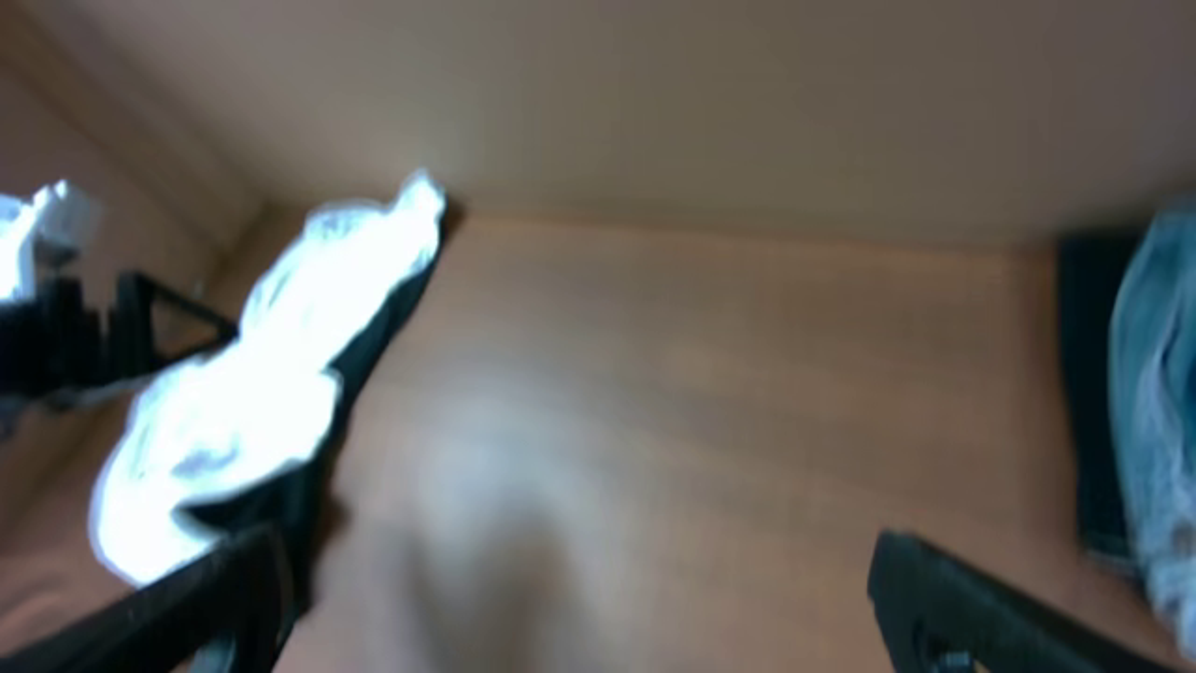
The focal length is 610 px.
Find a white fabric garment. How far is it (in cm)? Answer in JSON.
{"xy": [230, 417], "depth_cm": 65.5}
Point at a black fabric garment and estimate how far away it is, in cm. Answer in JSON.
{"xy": [1094, 258], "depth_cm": 44.4}
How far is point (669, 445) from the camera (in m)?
0.51
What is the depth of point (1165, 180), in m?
0.40
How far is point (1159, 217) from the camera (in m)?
0.42
